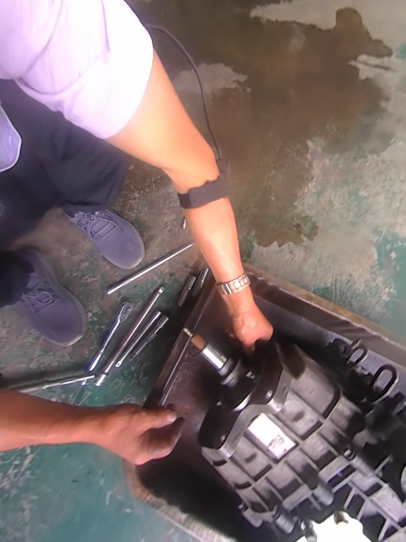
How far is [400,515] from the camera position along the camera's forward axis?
26.6 cm

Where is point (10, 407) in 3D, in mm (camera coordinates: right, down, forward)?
(-258, 182, 277)

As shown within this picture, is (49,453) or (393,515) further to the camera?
(49,453)

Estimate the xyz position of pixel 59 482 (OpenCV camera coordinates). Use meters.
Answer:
(-0.287, 0.424, 0.415)

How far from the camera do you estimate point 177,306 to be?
51.3 centimetres

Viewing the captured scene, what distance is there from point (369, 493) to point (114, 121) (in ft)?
1.683

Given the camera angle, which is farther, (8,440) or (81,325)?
(81,325)

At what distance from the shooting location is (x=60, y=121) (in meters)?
0.511

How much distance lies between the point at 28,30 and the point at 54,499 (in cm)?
67.7

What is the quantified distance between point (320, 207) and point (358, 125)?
361 millimetres

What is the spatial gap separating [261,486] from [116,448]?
0.215m

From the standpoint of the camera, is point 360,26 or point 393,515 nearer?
point 393,515

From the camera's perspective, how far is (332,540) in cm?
26.3

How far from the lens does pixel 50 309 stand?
0.447 m

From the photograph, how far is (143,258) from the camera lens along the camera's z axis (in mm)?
549

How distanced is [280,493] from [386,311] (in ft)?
1.512

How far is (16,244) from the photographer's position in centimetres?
52.2

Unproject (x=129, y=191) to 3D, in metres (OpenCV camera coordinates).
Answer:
(-0.213, -0.229, 0.597)

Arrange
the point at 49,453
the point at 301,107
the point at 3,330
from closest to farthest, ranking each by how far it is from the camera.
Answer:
the point at 49,453 → the point at 3,330 → the point at 301,107

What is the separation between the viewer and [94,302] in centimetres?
51.3

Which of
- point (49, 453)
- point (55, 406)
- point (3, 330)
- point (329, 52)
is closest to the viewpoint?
point (55, 406)

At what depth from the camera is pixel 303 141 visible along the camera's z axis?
65.8cm

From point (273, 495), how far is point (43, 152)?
812 mm
